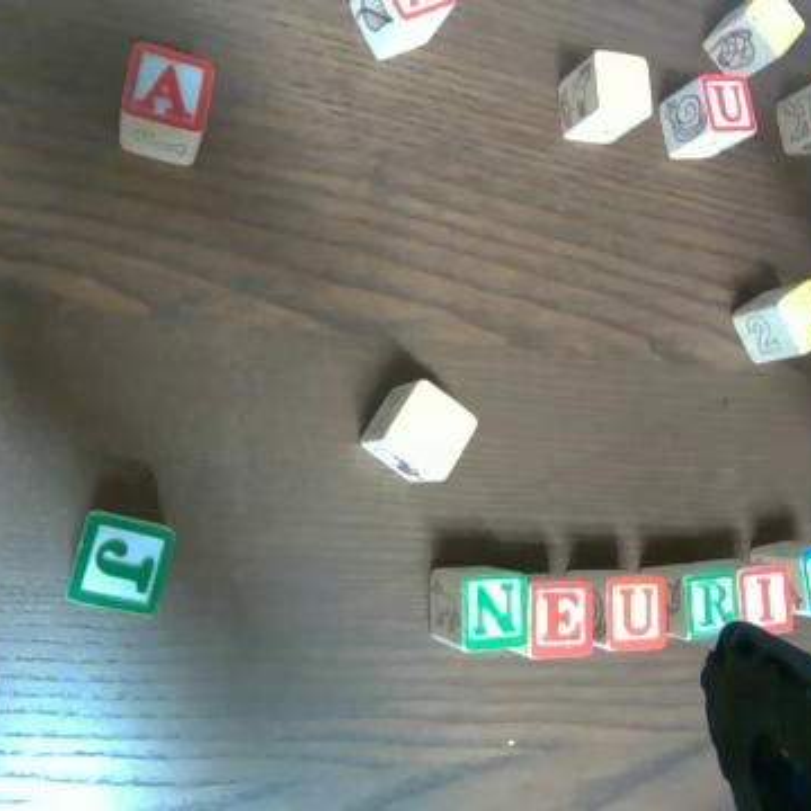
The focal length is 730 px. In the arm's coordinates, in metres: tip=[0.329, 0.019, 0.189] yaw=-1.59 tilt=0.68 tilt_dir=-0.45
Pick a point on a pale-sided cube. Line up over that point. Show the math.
Pale-sided cube: pixel (604, 91)
Going straight down, the gripper lands at: (171, 564)
Gap right in the picture ≈ 0.180 m
Gap up in the picture ≈ 0.213 m
Picture right, in the arm's axes = (cos(yaw), sin(yaw)) = (cos(-1.59), sin(-1.59)) = (-0.019, -1.000)
Picture up, in the arm's axes = (-sin(yaw), cos(yaw)) = (1.000, -0.019)
Move = gap right × picture right + gap up × picture up = 0.180 × (-0.019, -1.000) + 0.213 × (1.000, -0.019) = (0.210, -0.184) m
New position = tip + move = (0.329, 0.019) + (0.210, -0.184) = (0.539, -0.165) m
Length of the move = √(0.210² + (-0.184)²) = 0.279 m
Lined up to begin with (within 0.02 m)? 0.279 ≥ 0.02, so no
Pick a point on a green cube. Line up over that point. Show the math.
Green cube: pixel (125, 553)
Going straight down, the gripper lands at: (171, 564)
Gap right in the picture ≈ -0.019 m
Gap up in the picture ≈ 0.006 m
Picture right, in the arm's axes = (cos(yaw), sin(yaw)) = (cos(-1.59), sin(-1.59)) = (-0.019, -1.000)
Picture up, in the arm's axes = (-sin(yaw), cos(yaw)) = (1.000, -0.019)
Move = gap right × picture right + gap up × picture up = -0.019 × (-0.019, -1.000) + 0.006 × (1.000, -0.019) = (0.006, 0.019) m
New position = tip + move = (0.329, 0.019) + (0.006, 0.019) = (0.335, 0.038) m
Length of the move = √(0.006² + 0.019²) = 0.01992 m
Lined up to begin with (within 0.02 m)? 0.01992 < 0.02, so yes
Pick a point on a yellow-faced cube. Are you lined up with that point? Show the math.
Yellow-faced cube: pixel (785, 323)
Going straight down, the gripper lands at: (171, 564)
Gap right in the picture ≈ 0.285 m
Gap up in the picture ≈ 0.115 m
Picture right, in the arm's axes = (cos(yaw), sin(yaw)) = (cos(-1.59), sin(-1.59)) = (-0.019, -1.000)
Picture up, in the arm's axes = (-sin(yaw), cos(yaw)) = (1.000, -0.019)
Move = gap right × picture right + gap up × picture up = 0.285 × (-0.019, -1.000) + 0.115 × (1.000, -0.019) = (0.110, -0.287) m
New position = tip + move = (0.329, 0.019) + (0.110, -0.287) = (0.439, -0.268) m
Length of the move = √(0.110² + (-0.287)²) = 0.307 m
Lined up (within 0.02 m)? 0.307 ≥ 0.02, so no
